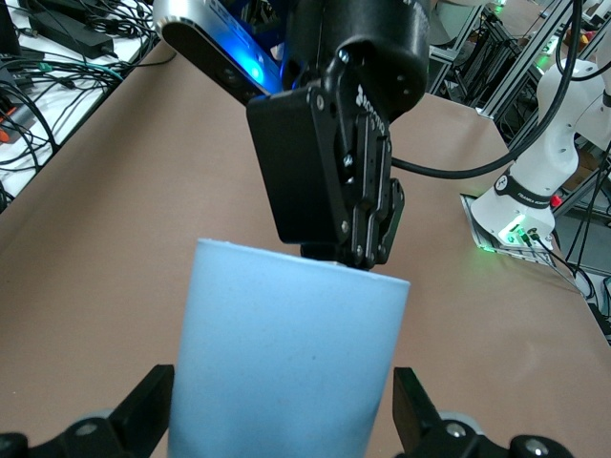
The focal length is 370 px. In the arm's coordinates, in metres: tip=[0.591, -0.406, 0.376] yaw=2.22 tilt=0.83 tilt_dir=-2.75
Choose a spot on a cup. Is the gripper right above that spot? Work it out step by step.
Cup: pixel (286, 362)
Going straight down, the gripper lands at: (285, 372)
Error right in the image ≈ -0.008 m
Error up in the image ≈ -0.013 m, ignoring height (the point only appears above the landing spot because of the viewpoint)
Image right, in the arm's axes = (cos(yaw), sin(yaw)) = (cos(2.22), sin(2.22)) = (-0.605, 0.797)
Image up, in the arm's axes = (-sin(yaw), cos(yaw)) = (-0.797, -0.605)
Move = error right × image right + error up × image up = -0.008 × (-0.605, 0.797) + (-0.013) × (-0.797, -0.605) = (0.015, 0.001) m
New position = tip + move = (0.591, -0.406) + (0.015, 0.001) = (0.606, -0.405) m
Distance to move = √(0.015² + 0.001²) = 0.015 m
Lined up (within 0.02 m)? 0.015 < 0.02, so yes
